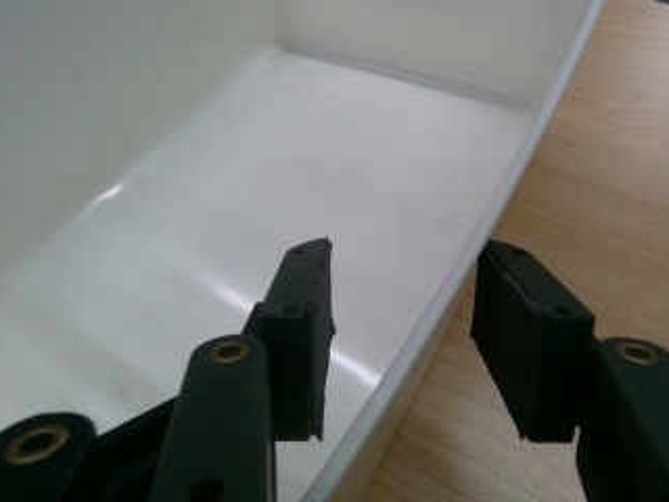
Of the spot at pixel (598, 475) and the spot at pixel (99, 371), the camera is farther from the spot at pixel (99, 371).
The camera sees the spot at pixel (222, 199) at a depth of 223 mm.
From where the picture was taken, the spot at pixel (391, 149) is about 229 mm away.
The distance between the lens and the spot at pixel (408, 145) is 229 mm.
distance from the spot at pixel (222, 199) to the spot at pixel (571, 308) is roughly 179 mm
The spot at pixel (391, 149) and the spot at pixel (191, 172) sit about 103 mm from each other.
